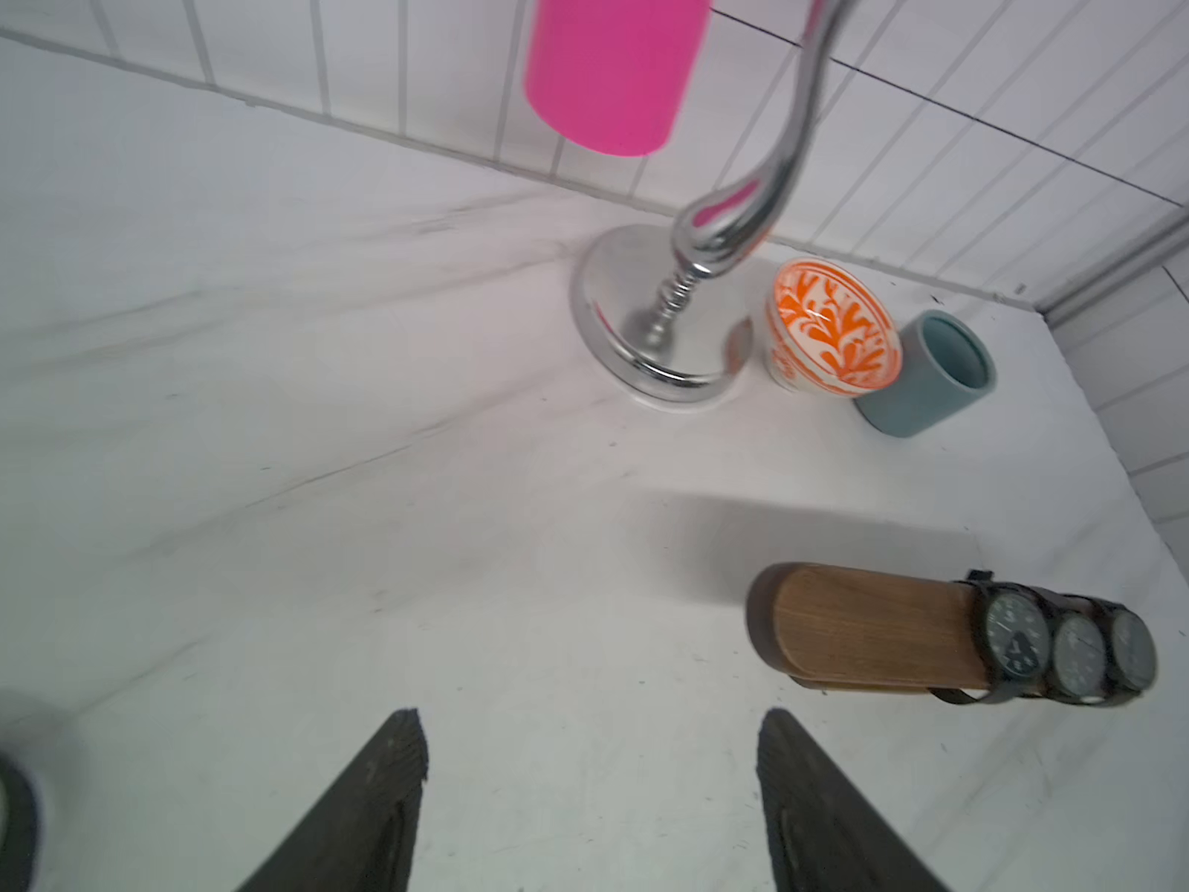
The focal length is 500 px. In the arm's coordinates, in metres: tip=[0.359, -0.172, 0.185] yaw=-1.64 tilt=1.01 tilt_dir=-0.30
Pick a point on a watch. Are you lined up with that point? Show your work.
Watch: pixel (1008, 627)
Where the gripper would land if lowered straight down: (456, 737)
Error right in the picture ≈ 0.258 m
Error up in the picture ≈ 0.046 m
Picture right, in the arm's axes = (cos(yaw), sin(yaw)) = (cos(-1.64), sin(-1.64)) = (-0.069, -0.998)
Picture up, in the arm's axes = (-sin(yaw), cos(yaw)) = (0.998, -0.069)
Move = error right * picture right + error up * picture up = 0.258 * (-0.069, -0.998) + 0.046 * (0.998, -0.069) = (0.028, -0.261) m
Goal = tip + move = (0.359, -0.172) + (0.028, -0.261) = (0.387, -0.433) m
Length of the move = sqrt(0.028^2 + (-0.261)^2) = 0.262 m
Lined up (within 0.02 m)? 0.262 >= 0.02, so no
